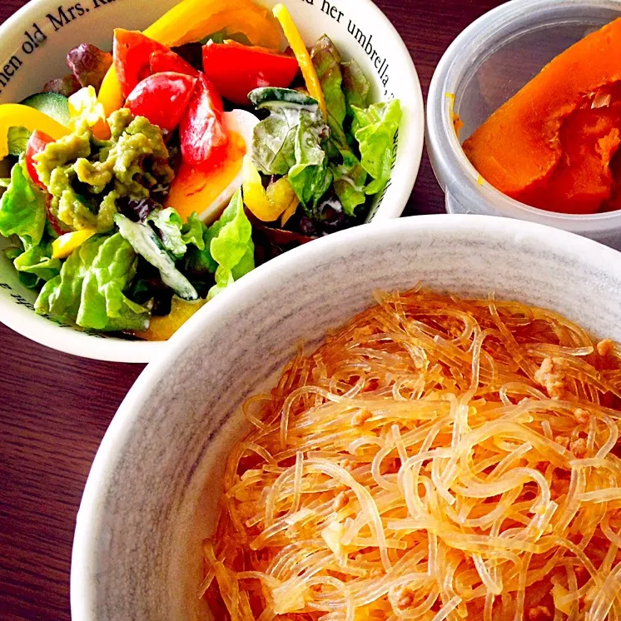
distance from the mashed avocado located at 102,170 to the yellow bell pepper slice located at 171,320 is roughly 0.053 metres
A string stretched from the red tomato wedge located at 246,68 to the boiled egg slice located at 214,177 would measure 0.041 metres.
The depth of the mashed avocado is 0.399 metres.
Weighing the red tomato wedge located at 246,68 against the surface at 374,365 for camera distance, the nearer is the surface at 374,365.
The camera is separated from the boiled egg slice located at 214,177 by 0.412 metres.
From the viewpoint of this photo, the yellow bell pepper slice located at 171,320 is 0.409 metres away.
